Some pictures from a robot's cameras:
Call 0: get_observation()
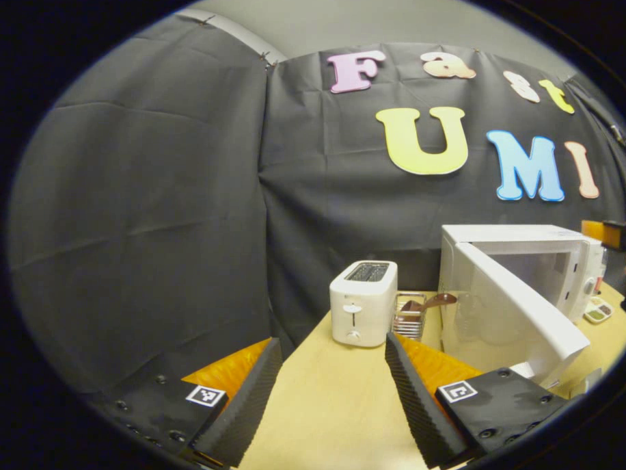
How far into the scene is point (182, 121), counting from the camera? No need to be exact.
~532 millimeters
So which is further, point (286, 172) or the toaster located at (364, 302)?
Point (286, 172)
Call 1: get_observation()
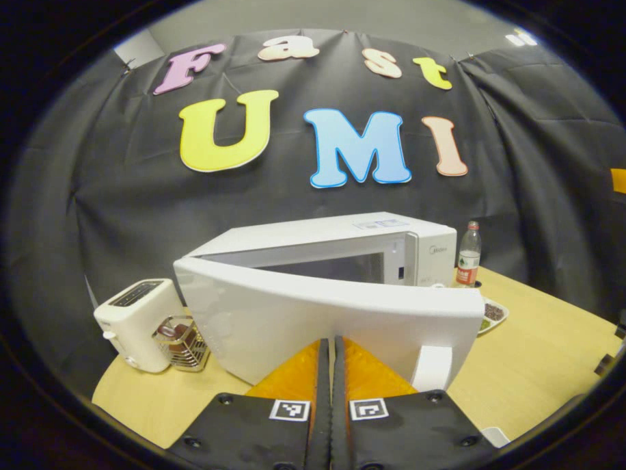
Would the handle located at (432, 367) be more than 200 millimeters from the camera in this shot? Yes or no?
No
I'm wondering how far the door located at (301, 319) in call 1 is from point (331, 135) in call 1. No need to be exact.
~671 millimeters
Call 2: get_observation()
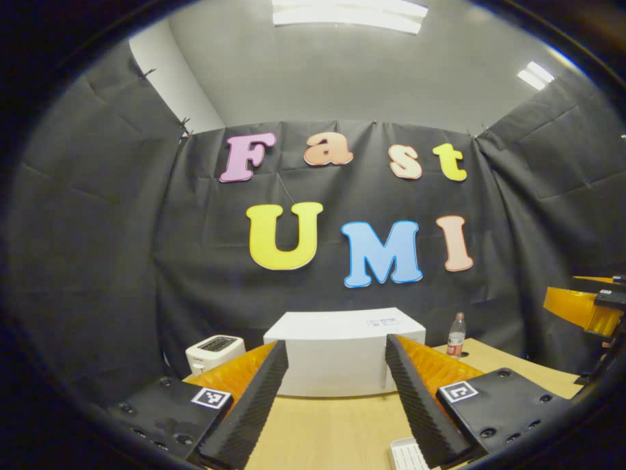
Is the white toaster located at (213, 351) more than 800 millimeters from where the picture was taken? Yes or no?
No
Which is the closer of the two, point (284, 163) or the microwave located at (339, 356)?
The microwave located at (339, 356)
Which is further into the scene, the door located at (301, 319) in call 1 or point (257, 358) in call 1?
Point (257, 358) in call 1
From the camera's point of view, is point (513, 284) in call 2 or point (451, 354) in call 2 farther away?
Point (513, 284) in call 2
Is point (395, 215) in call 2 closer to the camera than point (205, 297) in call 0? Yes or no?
No
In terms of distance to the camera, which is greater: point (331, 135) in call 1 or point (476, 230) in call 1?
Point (331, 135) in call 1
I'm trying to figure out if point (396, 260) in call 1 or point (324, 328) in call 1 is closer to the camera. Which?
Point (324, 328) in call 1
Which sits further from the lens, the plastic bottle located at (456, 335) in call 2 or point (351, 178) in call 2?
Point (351, 178) in call 2
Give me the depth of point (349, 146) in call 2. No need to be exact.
~1115 millimeters
